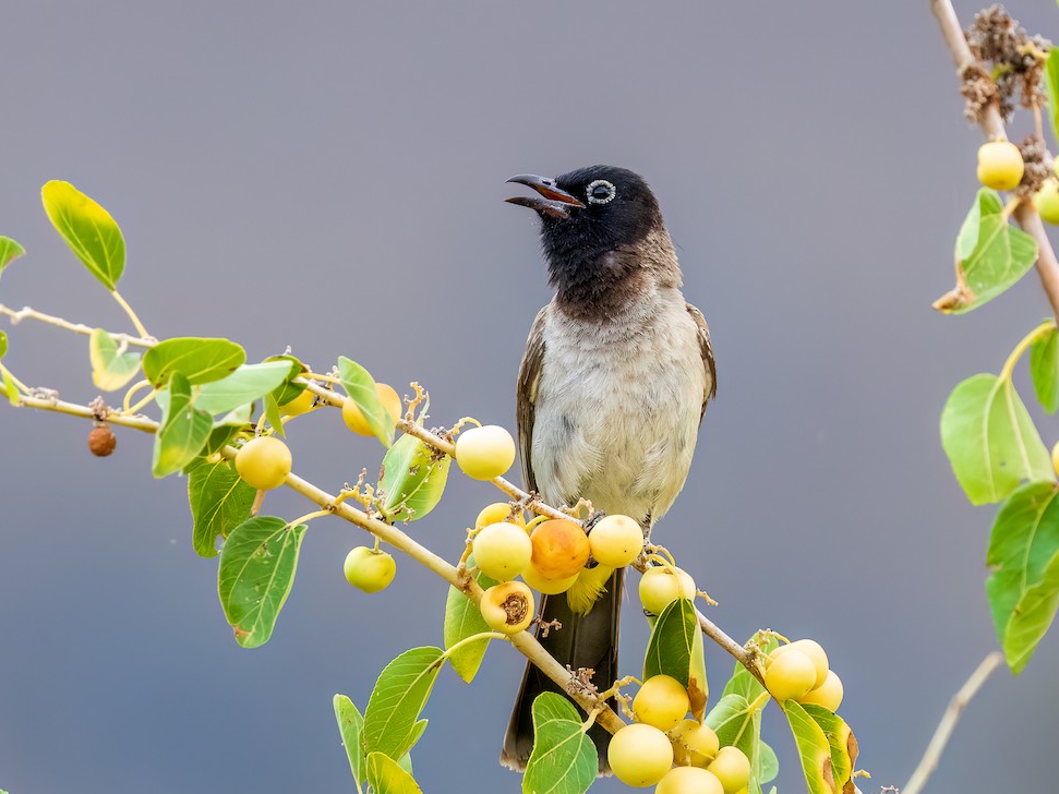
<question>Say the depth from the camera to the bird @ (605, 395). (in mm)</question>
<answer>573 mm.</answer>
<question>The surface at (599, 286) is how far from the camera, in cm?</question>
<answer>58.4 cm.</answer>
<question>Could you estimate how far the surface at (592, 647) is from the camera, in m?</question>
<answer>0.533 m.</answer>
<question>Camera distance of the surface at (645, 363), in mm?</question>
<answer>572 mm.</answer>
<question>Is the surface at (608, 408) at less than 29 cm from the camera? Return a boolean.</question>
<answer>False</answer>
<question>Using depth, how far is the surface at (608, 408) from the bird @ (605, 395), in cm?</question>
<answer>0.4 cm.</answer>
